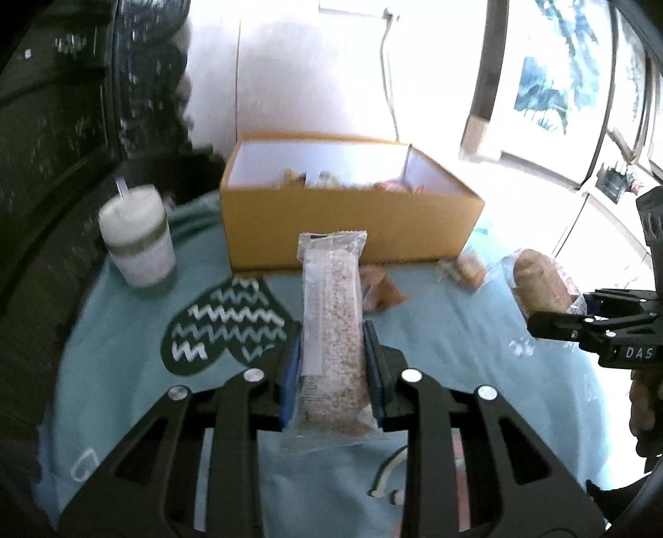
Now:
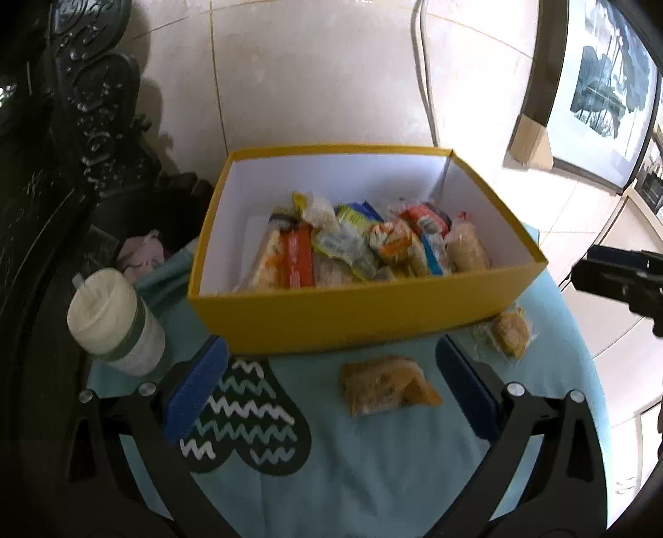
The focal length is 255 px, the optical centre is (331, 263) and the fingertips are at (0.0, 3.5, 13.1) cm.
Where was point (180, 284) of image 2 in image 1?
[192, 226]
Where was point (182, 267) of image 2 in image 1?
[196, 212]
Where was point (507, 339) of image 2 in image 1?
[465, 268]
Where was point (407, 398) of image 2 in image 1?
[382, 300]
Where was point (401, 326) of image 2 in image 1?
[374, 242]
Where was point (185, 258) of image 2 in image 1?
[199, 205]
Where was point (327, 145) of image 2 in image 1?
[316, 135]
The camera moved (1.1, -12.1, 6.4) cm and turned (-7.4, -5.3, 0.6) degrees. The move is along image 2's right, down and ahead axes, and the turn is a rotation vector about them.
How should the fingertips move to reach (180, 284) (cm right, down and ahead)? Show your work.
In image 1: (192, 226)
Lens distortion: too large to triangulate
Depth ≈ 27.7 cm
Right of the camera ≈ -18.7 cm
Down from the camera ≈ 2.6 cm
Offset = (right, down, depth) − fingertips = (-18.7, 2.6, 27.7) − (0.0, 3.5, 13.1) = (-18.7, -0.9, 14.6) cm
Between the fingers? no
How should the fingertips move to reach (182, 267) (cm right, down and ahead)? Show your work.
In image 1: (196, 212)
Lens distortion: too large to triangulate
Depth ≈ 27.2 cm
Right of the camera ≈ -17.9 cm
Down from the camera ≈ 0.5 cm
Offset = (right, down, depth) − fingertips = (-17.9, 0.5, 27.2) − (0.0, 3.5, 13.1) = (-17.9, -3.0, 14.1) cm
Between the fingers? no
